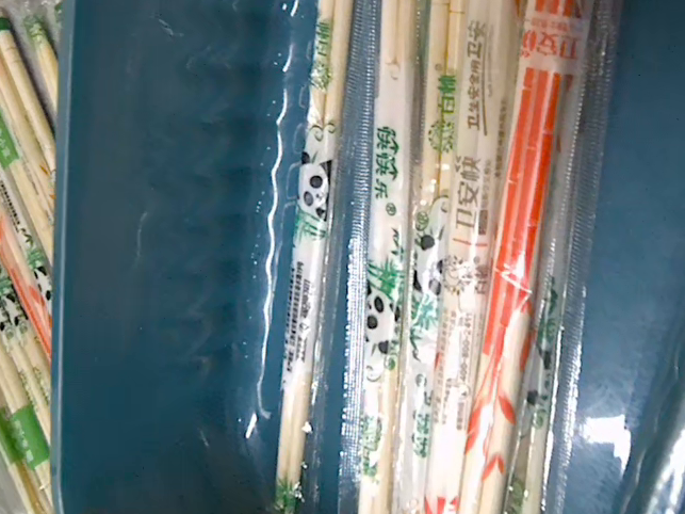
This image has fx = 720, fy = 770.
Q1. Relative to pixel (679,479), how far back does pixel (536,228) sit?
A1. 5 centimeters

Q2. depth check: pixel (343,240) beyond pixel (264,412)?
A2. no

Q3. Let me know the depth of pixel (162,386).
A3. 24 centimeters

